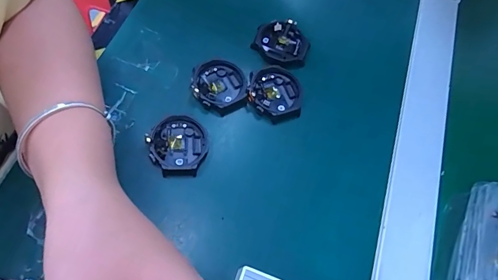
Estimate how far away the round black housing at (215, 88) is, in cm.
33.8
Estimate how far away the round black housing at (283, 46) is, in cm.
36.3
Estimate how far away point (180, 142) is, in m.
0.301
